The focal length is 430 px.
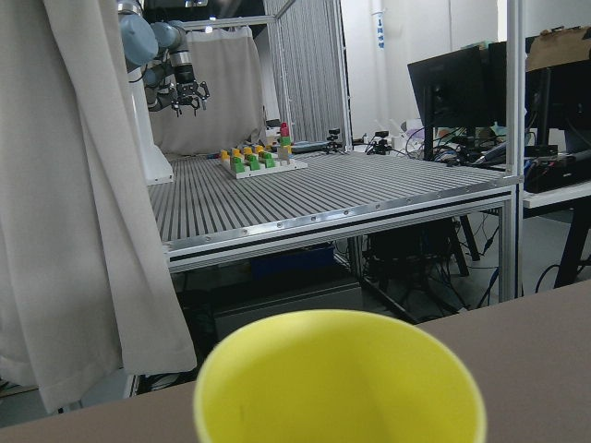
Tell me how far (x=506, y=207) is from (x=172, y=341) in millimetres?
889

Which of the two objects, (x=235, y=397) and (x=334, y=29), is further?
(x=334, y=29)

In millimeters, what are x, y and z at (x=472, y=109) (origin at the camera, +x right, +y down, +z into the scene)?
(735, -479, 1791)

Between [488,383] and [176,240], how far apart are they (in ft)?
2.372

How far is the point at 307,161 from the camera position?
6.471ft

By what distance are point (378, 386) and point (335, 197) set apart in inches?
37.23

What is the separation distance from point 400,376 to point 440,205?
0.946 m

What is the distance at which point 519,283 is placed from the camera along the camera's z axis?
1198 mm

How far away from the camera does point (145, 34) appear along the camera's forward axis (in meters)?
1.140

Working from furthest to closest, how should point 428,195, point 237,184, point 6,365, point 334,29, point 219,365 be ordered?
point 334,29, point 237,184, point 428,195, point 6,365, point 219,365

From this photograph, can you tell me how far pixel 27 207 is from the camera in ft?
2.566

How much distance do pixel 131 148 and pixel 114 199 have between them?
0.105m

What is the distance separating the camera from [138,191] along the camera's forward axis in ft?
2.655

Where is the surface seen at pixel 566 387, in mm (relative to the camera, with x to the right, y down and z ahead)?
(184, 111, 290)

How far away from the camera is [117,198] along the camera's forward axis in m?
0.799

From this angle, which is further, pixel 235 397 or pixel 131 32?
pixel 131 32

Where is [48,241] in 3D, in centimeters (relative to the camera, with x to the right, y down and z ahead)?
(-46.6, 3.3, 80.8)

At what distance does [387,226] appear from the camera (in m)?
1.028

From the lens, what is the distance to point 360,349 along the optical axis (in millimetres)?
190

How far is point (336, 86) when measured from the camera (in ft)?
7.207

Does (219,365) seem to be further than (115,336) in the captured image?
No

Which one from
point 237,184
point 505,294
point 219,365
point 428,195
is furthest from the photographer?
point 237,184

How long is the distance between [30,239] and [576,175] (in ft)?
4.527
